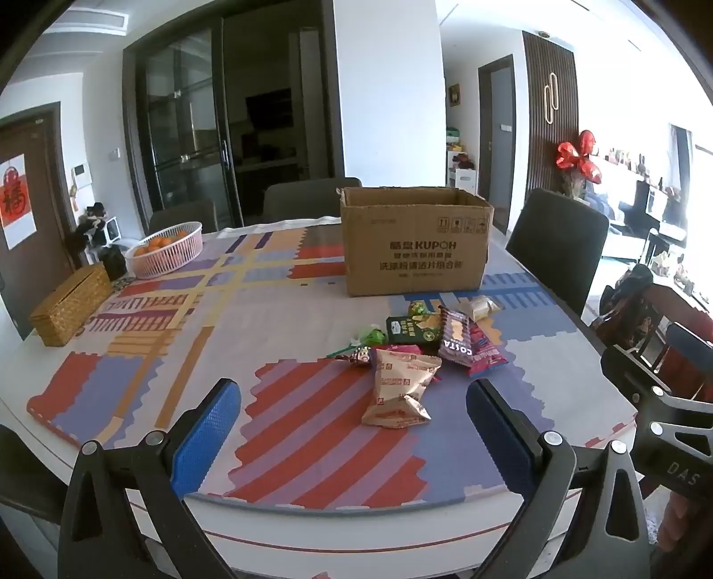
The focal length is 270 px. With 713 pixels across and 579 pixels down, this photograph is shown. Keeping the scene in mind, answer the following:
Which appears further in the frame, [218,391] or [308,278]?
[308,278]

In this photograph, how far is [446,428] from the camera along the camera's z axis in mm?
244

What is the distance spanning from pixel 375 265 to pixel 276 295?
18.7 centimetres

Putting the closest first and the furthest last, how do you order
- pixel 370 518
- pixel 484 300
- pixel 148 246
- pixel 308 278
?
pixel 370 518
pixel 484 300
pixel 308 278
pixel 148 246

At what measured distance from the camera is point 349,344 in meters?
0.36

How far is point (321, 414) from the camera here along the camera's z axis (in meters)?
0.27

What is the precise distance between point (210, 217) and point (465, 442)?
3.399 feet

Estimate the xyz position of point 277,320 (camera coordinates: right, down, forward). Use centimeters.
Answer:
(-11.7, 2.7, 41.3)

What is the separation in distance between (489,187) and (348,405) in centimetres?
392.9

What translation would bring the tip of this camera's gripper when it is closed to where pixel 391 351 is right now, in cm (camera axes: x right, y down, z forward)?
(4.0, 1.7, 15.3)

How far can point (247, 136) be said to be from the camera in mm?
1587

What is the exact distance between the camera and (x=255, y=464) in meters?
0.22

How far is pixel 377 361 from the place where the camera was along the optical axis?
0.28 metres

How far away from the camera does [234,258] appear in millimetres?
633

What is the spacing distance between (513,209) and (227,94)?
2848mm

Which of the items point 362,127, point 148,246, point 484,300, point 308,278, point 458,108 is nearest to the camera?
point 484,300

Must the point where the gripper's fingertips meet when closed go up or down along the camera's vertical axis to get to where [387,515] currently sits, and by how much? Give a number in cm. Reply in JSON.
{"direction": "down", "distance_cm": 14.2}

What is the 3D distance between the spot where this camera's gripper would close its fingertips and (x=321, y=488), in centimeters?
14.8

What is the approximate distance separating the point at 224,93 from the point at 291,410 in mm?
1908

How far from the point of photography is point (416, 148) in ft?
4.54

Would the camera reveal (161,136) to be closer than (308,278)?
No

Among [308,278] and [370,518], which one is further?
[308,278]

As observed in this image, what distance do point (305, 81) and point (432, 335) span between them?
177.4cm

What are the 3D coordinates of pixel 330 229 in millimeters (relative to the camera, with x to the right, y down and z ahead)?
(-63, -209, 756)

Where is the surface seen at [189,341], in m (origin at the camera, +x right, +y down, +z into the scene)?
(-0.259, 0.061, 0.376)

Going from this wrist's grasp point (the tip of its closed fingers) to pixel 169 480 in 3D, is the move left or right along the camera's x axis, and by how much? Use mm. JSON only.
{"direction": "left", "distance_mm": 46}

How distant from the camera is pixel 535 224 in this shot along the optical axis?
0.79 meters
